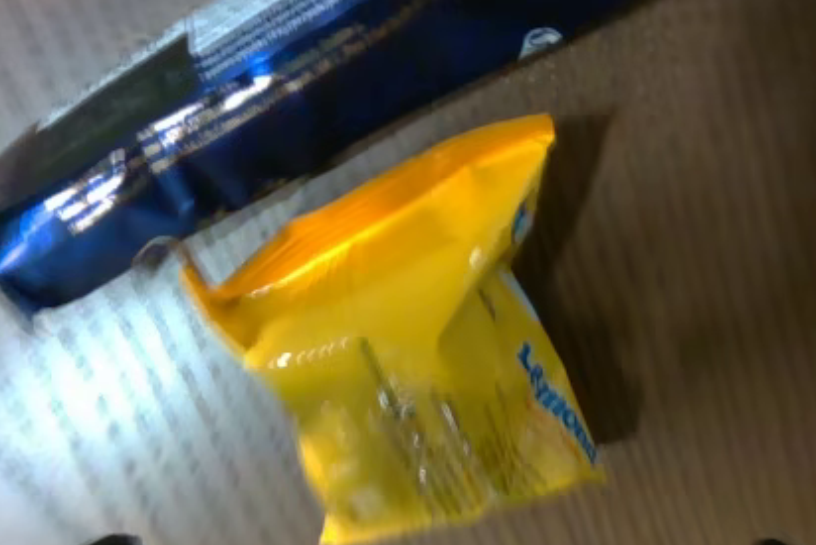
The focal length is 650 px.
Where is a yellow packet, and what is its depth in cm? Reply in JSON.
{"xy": [377, 316], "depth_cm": 9.2}
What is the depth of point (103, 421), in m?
0.145
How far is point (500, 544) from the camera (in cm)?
14.9
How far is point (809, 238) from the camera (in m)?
0.122
